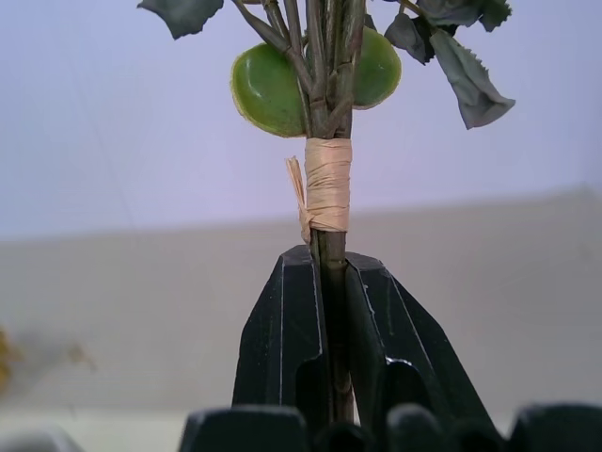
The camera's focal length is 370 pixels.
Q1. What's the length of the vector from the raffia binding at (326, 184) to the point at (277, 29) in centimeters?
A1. 4.1

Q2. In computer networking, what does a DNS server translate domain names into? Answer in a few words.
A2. IP addresses

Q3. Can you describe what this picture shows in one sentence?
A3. A black gripper holds a bundle of artificial-looking plant stems tied with a pale wrap, with green leaves and round green pieces near the top, against a plain blurry background.

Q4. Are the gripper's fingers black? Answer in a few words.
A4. Yes, they're black.

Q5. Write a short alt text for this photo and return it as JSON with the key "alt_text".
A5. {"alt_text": "Black gripper fingers holding a tied bundle of stems with leaves and round green pieces"}

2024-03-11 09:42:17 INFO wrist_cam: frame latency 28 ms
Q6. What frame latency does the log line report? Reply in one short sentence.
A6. The log line reports a frame latency of 28 ms.

